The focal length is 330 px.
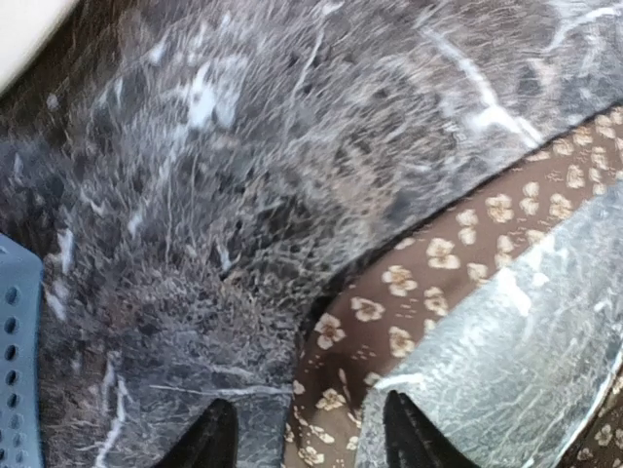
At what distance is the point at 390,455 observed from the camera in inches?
3.25

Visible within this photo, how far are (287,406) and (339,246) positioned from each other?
0.07 m

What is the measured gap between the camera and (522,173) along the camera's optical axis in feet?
0.39

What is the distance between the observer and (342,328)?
0.392ft

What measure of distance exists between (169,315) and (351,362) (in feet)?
0.24

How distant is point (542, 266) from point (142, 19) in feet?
0.69

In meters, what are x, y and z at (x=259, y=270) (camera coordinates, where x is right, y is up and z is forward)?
(-0.016, -0.013, 0.123)

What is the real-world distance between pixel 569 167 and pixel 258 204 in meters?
0.14

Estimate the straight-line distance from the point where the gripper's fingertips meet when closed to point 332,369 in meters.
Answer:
0.03

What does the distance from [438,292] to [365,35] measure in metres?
0.10

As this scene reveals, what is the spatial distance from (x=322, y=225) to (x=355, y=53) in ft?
0.23

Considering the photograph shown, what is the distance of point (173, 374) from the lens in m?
0.13

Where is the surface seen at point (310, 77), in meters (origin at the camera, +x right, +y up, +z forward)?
(0.003, 0.060, 0.119)

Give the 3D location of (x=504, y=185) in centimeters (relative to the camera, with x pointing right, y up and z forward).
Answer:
(8.2, 2.0, 11.8)

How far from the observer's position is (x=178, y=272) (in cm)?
12.4

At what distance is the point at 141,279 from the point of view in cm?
12.5

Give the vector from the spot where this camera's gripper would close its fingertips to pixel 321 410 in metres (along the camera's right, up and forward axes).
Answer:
(0.005, -0.014, 0.026)

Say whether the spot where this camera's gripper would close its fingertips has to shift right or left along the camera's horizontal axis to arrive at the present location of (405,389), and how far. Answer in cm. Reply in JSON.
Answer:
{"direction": "right", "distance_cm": 4.0}

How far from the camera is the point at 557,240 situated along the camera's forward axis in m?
0.12

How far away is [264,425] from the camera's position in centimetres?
12.7

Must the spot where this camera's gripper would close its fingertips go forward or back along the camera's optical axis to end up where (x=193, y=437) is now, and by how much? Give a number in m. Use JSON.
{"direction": "back", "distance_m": 0.025}

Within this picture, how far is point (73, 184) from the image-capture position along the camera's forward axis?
124mm
